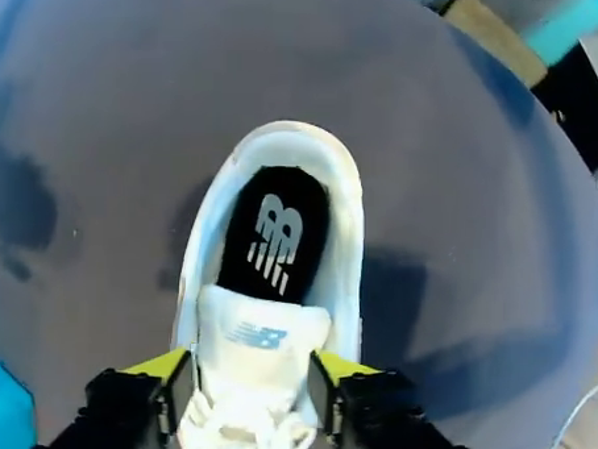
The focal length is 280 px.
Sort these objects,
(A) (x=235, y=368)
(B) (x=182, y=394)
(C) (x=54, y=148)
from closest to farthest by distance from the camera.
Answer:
(B) (x=182, y=394)
(A) (x=235, y=368)
(C) (x=54, y=148)

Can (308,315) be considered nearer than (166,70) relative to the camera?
Yes

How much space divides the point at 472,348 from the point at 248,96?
1.080 ft

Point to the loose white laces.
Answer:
[241, 441]

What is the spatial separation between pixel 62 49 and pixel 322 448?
540 mm

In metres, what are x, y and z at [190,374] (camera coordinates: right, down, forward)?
(-0.041, 0.060, 0.093)

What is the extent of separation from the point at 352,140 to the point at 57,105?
0.990 ft

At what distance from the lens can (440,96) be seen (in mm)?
237

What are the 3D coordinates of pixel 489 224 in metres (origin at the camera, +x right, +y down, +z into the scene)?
(0.199, -0.004, 0.240)

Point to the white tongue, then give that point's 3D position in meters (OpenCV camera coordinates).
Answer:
[264,333], at (-0.014, 0.047, 0.114)

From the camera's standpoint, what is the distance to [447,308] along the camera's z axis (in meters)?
0.232

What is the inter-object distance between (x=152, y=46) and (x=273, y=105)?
0.468ft

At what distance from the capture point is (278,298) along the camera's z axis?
17.2 centimetres

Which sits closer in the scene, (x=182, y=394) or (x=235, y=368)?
(x=182, y=394)

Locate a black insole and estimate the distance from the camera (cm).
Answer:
(274, 240), 17.1 cm

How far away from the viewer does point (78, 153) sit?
19.6 centimetres

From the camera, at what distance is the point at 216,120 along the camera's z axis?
0.695 ft

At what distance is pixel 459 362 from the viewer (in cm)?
23.4

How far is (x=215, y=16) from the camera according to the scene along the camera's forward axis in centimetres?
21.4

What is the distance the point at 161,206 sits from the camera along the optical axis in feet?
0.672
